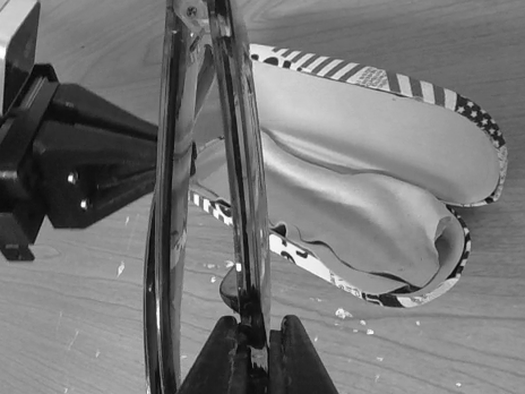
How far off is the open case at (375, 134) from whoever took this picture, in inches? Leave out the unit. 8.0
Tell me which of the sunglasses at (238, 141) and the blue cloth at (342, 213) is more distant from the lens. blue cloth
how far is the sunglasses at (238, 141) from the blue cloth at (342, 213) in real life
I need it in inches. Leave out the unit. 5.1
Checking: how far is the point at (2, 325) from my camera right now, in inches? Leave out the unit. 18.1
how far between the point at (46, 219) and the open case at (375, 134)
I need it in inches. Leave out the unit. 14.1
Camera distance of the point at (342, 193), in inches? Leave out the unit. 8.5
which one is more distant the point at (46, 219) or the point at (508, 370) point at (46, 219)
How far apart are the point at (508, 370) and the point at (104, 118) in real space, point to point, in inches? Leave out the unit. 8.7
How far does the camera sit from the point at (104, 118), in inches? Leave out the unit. 9.1
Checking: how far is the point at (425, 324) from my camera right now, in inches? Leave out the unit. 8.0
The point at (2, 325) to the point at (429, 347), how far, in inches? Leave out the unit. 17.4
